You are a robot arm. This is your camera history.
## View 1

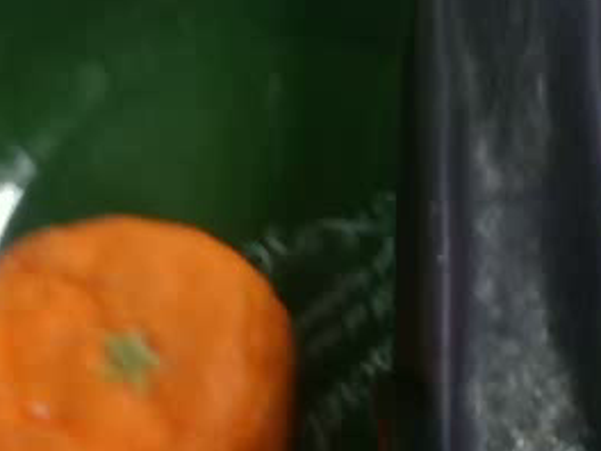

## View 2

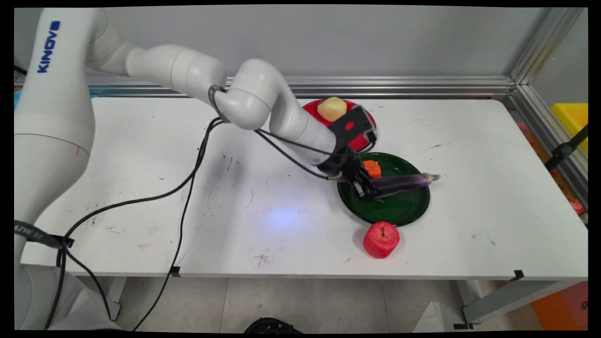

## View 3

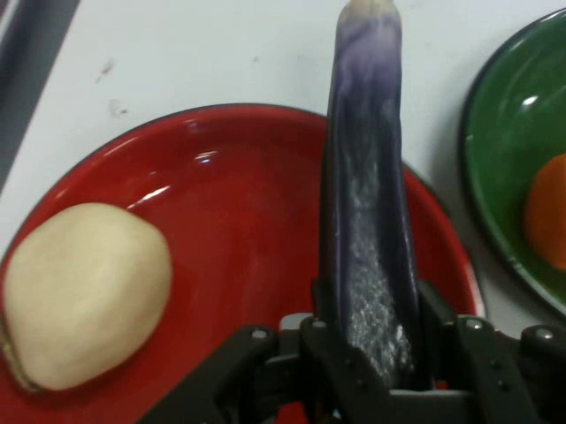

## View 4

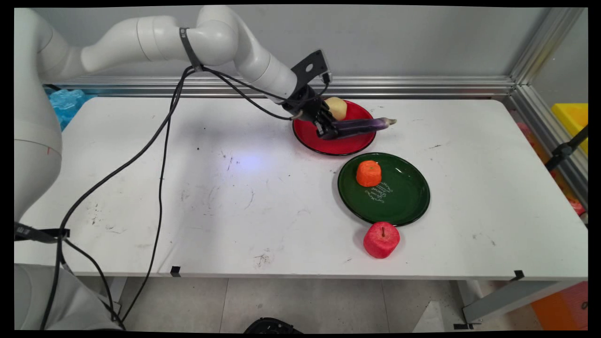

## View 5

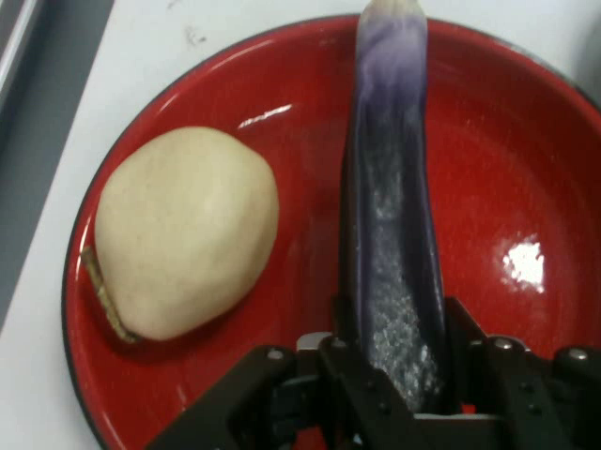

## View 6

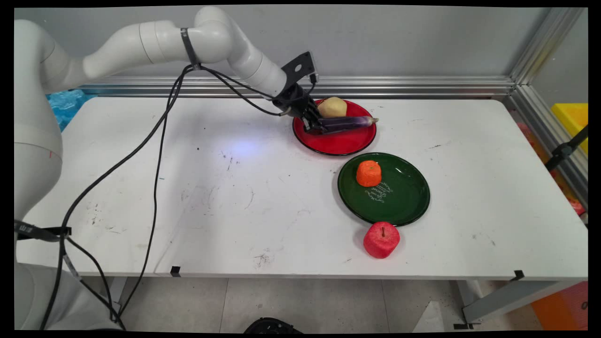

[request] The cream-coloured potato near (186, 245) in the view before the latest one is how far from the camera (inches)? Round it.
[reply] 8 in
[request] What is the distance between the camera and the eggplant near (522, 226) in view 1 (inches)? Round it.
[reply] 7 in
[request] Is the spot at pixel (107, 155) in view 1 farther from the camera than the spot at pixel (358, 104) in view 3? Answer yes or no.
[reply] yes
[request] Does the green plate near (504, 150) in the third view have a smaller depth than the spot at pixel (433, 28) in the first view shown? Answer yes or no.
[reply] no
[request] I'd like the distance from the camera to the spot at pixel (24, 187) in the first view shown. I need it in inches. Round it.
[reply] 10 in
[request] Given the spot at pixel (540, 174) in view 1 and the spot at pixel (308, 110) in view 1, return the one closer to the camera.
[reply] the spot at pixel (540, 174) in view 1
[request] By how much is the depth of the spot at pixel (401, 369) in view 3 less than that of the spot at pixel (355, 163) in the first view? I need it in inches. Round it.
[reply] 4 in
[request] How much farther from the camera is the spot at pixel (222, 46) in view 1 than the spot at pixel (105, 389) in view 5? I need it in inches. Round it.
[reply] 2 in
